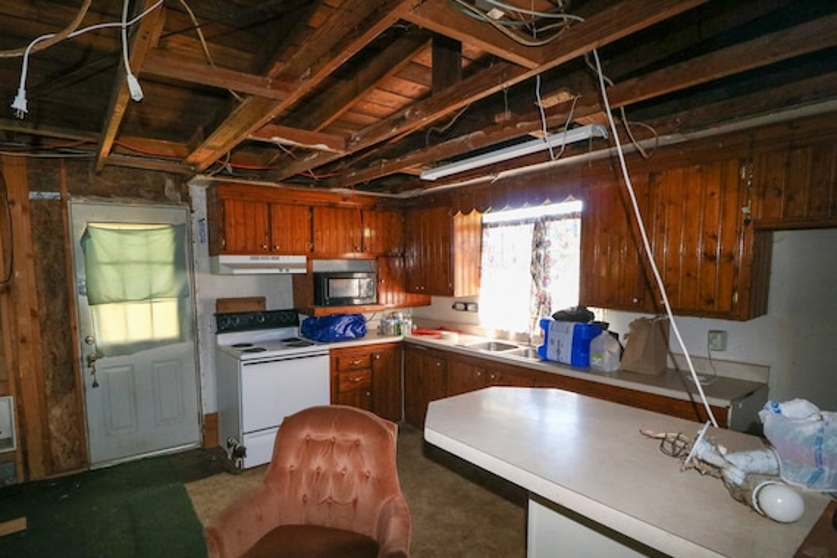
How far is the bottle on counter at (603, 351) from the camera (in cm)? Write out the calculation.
Opposite edges: (605, 330), (605, 372)
Physical size ≈ 30.0 cm
Size in the image = 372 − 330 = 42 px
Focal length ≈ 430 px
Distance = focal length × physical size ÷ size in the image = 430 × 30.0 ÷ 42 = 307.1 cm
